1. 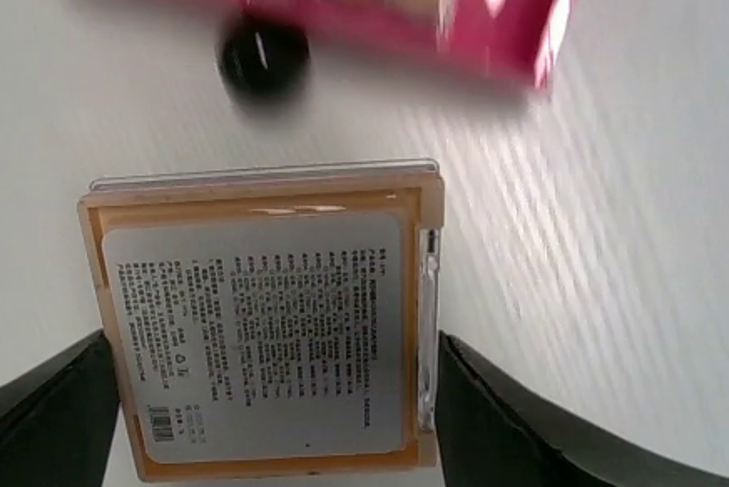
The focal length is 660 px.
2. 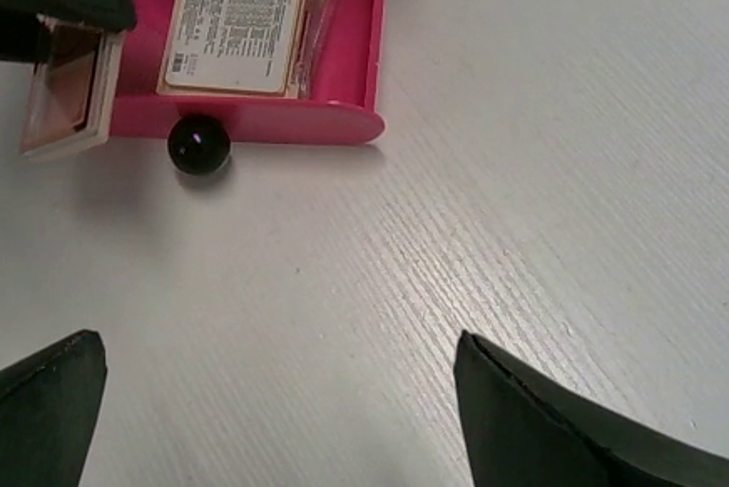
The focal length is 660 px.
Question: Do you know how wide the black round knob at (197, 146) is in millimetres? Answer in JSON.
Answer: {"answer_mm": 30}

